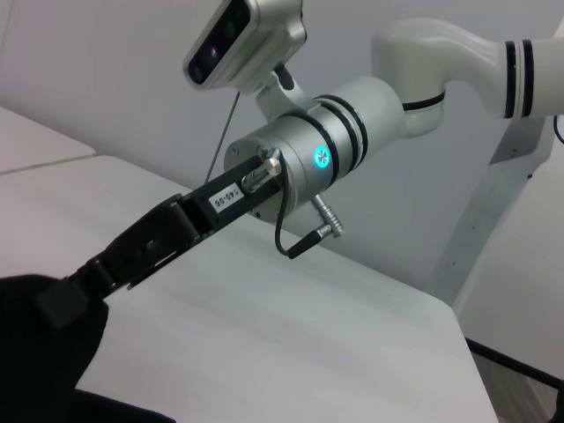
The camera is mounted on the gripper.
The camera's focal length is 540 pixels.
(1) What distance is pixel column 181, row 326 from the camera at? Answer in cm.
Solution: 45.4 cm.
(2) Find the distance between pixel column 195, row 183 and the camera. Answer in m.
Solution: 0.857 m.
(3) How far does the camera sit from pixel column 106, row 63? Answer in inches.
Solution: 32.5 in.
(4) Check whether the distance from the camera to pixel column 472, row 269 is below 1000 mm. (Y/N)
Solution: N.
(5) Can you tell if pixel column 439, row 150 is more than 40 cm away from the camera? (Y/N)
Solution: Y.
